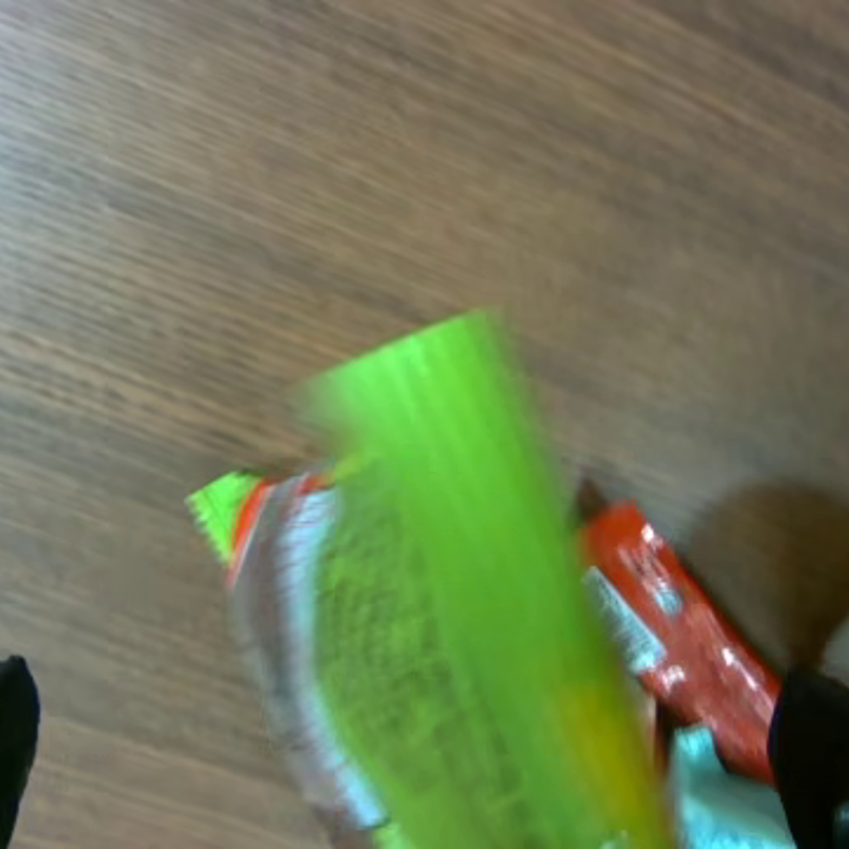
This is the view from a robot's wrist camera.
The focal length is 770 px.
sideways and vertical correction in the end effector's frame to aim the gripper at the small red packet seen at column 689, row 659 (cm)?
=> right 7.7 cm, then down 7.2 cm
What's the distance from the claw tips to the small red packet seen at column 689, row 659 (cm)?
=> 13.9 cm
